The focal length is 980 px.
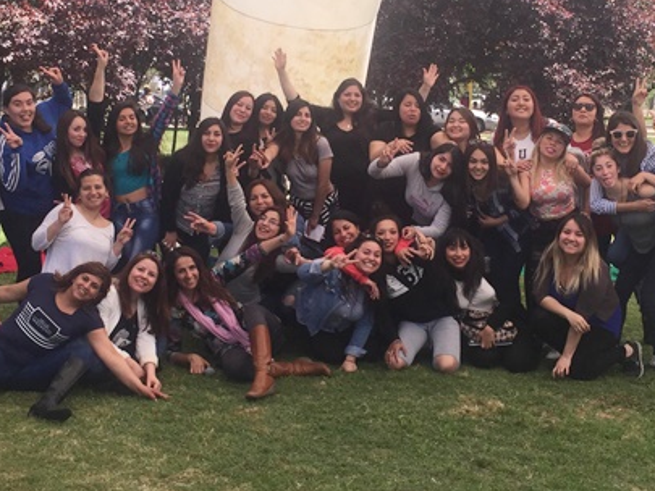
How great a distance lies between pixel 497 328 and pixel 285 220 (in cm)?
137

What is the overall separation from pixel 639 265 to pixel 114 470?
328 cm

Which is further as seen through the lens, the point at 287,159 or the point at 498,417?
the point at 287,159

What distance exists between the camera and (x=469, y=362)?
5.59 m

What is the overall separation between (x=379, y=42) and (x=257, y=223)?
9.04m

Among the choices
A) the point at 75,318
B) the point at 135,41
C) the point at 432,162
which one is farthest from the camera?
the point at 135,41

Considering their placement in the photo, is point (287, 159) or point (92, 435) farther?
point (287, 159)

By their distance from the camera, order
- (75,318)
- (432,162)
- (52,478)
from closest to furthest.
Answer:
(52,478) → (75,318) → (432,162)

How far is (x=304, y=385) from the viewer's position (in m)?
5.14

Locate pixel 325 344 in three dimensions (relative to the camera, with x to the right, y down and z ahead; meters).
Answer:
(-0.01, 0.56, 5.53)

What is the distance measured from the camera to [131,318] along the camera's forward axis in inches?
198

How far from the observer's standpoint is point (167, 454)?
412 cm

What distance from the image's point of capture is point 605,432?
178 inches

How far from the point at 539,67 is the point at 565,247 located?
8.82 meters

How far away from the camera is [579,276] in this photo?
209 inches

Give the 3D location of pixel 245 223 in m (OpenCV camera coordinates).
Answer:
(-0.48, -0.13, 5.66)

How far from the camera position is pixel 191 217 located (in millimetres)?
5611

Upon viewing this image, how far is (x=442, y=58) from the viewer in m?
13.9

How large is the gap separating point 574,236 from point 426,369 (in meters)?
1.10

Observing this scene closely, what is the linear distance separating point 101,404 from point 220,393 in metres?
0.60

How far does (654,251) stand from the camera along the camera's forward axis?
562cm

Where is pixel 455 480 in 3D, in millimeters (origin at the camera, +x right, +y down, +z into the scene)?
(513, 941, 3948)

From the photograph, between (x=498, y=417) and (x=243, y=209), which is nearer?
(x=498, y=417)
